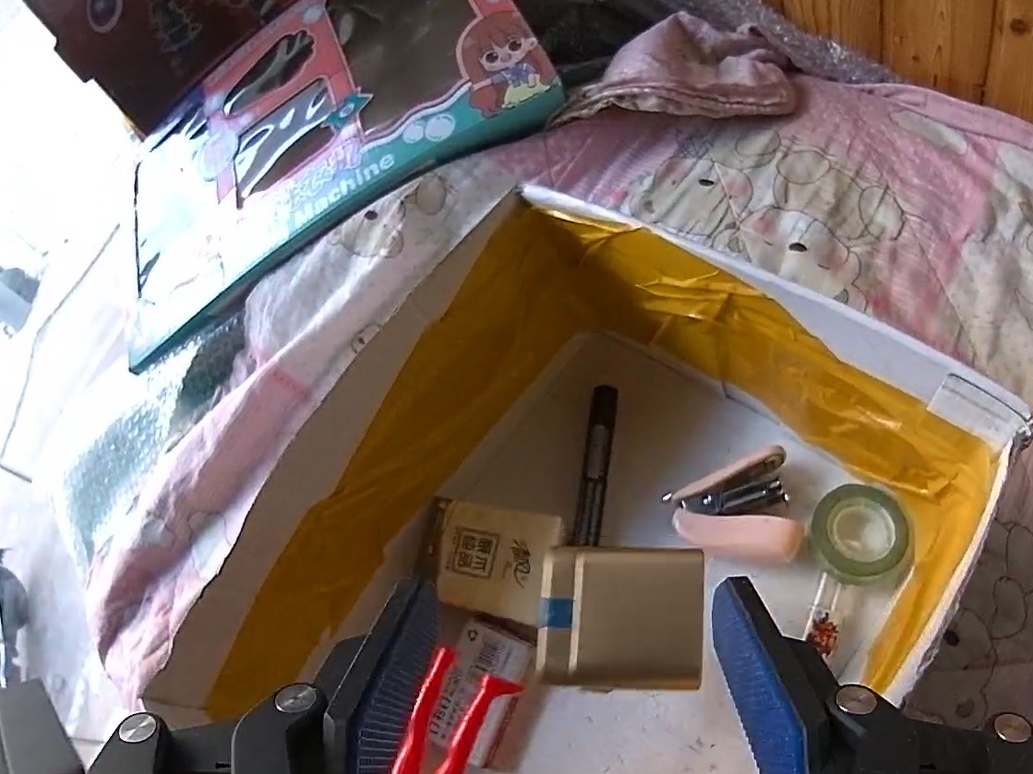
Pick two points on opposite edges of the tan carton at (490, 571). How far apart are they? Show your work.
True size ≈ 5.3 cm
Opposite edges: (481, 612), (505, 508)
Size in pixels = √((505 - 481)² + (612 - 508)²) = 107 px
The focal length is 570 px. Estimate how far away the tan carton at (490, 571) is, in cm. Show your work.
Distance = focal length × true size / size in pixels = 570 × 5.3 / 107 = 28.2 cm
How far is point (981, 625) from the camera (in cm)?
20.8
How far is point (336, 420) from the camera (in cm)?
22.9
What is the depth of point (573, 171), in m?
0.394
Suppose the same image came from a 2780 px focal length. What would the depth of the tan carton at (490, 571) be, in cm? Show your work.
Distance = focal length × true size / size in pixels = 2780 × 5.3 / 107 = 137.7 cm
